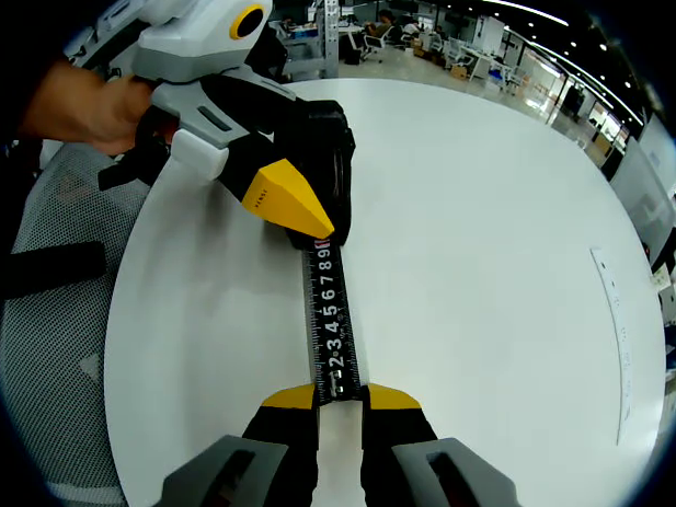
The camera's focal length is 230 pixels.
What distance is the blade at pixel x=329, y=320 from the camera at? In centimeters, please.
11.8
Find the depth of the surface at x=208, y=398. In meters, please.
0.114
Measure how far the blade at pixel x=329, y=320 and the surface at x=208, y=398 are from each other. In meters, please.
0.101
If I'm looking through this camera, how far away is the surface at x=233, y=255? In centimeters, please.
16.6
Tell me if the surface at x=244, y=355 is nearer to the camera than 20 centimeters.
Yes.
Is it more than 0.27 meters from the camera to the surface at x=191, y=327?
No.
